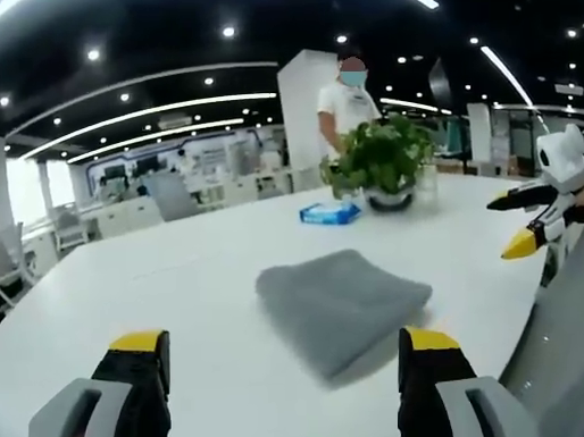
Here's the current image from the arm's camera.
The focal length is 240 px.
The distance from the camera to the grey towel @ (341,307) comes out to twenty-eight centimetres.
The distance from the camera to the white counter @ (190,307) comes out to thirty-six centimetres.
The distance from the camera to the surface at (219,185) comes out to two hundred seventy-five centimetres.
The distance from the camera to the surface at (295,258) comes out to fifty centimetres.
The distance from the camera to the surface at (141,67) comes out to two hundred fifty-one centimetres.
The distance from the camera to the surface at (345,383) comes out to nineteen centimetres.
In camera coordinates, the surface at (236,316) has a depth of thirty-two centimetres.
